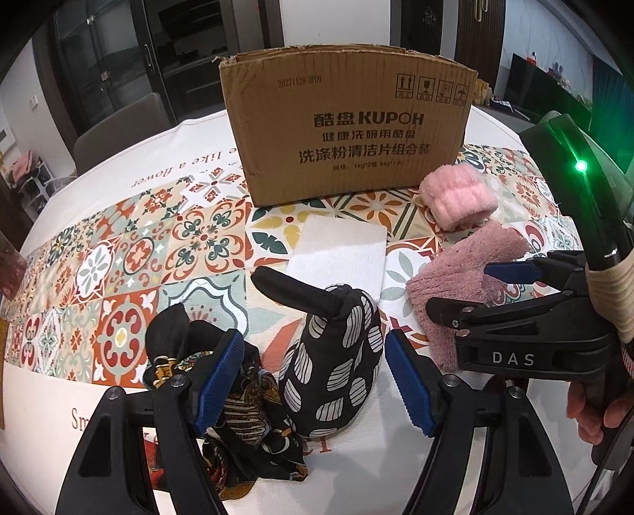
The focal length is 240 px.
The camera sees the spot at pixel <184, 107> at a depth of 2341 millimetres.
Relative to the camera, the spot at pixel <290, 457> sits at a depth of 102 millimetres.
With the spot at pixel <440, 216> set to zero depth, the spot at pixel <196, 103> sits at 2153 millimetres.
The spot at pixel <256, 212> sits 246 millimetres from the camera.
Comparing the spot at pixel <284, 403> and the spot at pixel <291, 124>, the more distant object is the spot at pixel <291, 124>.
In the real scene, the spot at pixel <284, 403> and the spot at pixel <291, 124> are separated by 197 millimetres, point to point.
